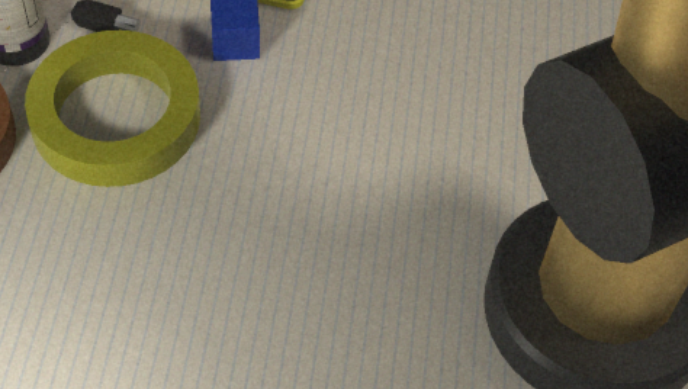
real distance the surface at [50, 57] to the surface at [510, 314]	0.35 metres
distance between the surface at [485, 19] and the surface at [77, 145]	0.30 metres
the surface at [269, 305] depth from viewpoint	0.72 metres
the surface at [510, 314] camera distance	0.69 metres
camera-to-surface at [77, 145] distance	0.75 metres
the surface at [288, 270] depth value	0.74 metres
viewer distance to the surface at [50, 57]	0.79 metres
